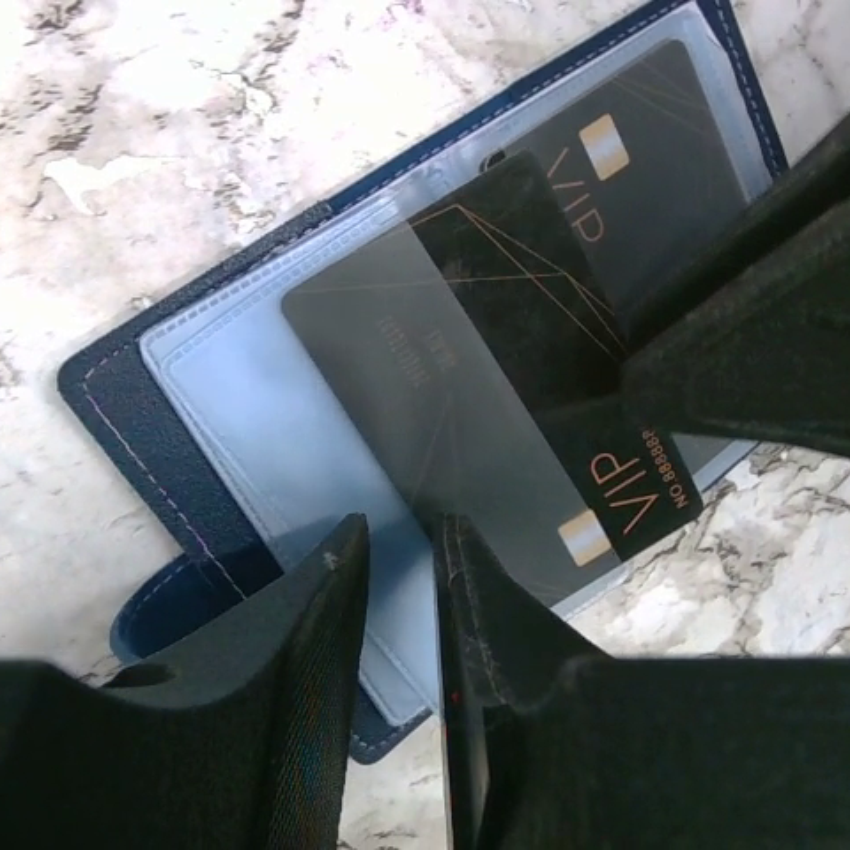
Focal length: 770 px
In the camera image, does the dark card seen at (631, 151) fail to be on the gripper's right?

no

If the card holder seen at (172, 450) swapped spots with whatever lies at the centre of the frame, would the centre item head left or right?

left

